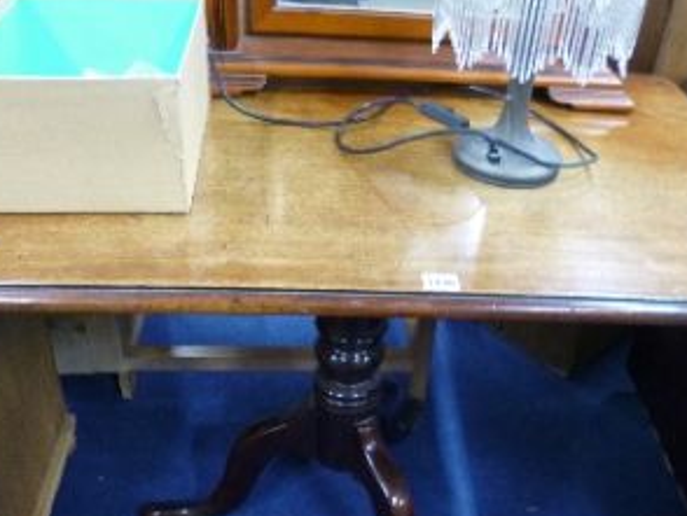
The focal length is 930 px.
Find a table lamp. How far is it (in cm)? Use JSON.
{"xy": [538, 15], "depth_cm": 87.7}
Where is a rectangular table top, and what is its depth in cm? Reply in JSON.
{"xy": [398, 236], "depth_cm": 86.9}
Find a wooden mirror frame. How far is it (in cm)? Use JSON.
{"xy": [339, 31], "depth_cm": 111.3}
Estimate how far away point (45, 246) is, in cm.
82.4
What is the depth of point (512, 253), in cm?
85.7
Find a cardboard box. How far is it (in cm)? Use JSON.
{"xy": [75, 101], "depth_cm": 79.9}
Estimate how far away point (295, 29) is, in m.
1.105
